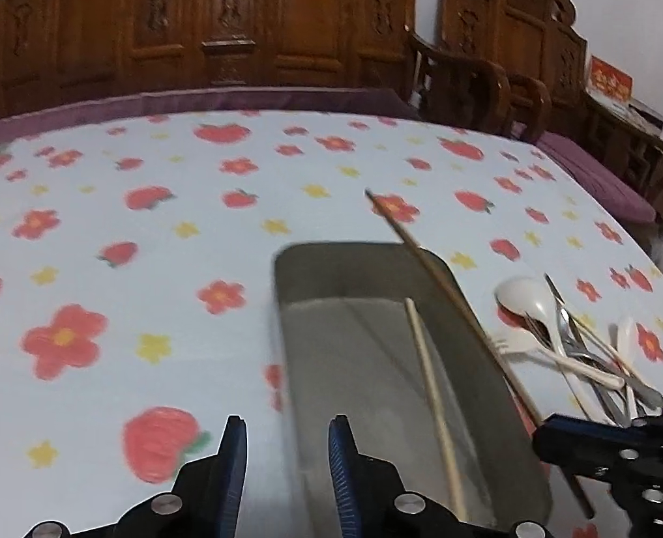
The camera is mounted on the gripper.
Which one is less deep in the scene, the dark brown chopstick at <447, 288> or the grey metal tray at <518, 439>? the grey metal tray
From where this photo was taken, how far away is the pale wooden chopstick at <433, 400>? about 24.6cm
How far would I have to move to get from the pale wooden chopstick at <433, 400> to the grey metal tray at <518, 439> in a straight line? about 7.1cm
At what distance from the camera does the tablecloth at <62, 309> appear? about 25.9cm
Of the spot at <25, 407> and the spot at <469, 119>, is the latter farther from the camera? yes
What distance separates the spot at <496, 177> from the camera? about 56.4cm
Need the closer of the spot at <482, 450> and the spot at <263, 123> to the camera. the spot at <482, 450>
